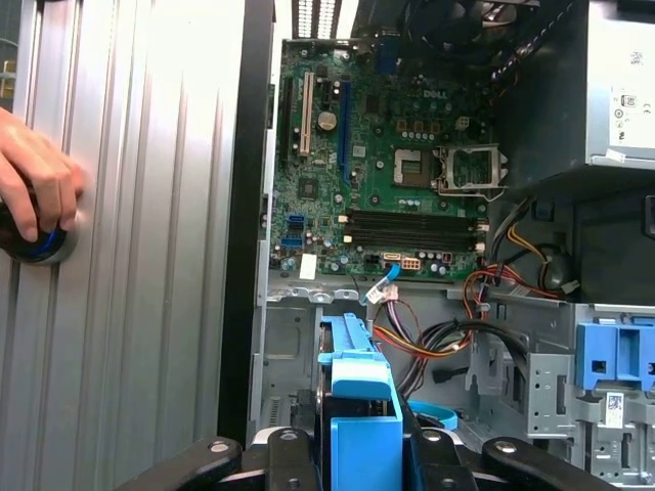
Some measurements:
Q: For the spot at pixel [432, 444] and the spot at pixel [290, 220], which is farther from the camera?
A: the spot at pixel [290, 220]
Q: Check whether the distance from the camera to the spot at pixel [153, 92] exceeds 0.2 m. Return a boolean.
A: true
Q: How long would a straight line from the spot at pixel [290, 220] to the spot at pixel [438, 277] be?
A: 0.170 m
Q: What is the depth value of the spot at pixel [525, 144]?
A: 0.387 m
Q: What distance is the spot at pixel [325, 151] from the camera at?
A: 0.433 m
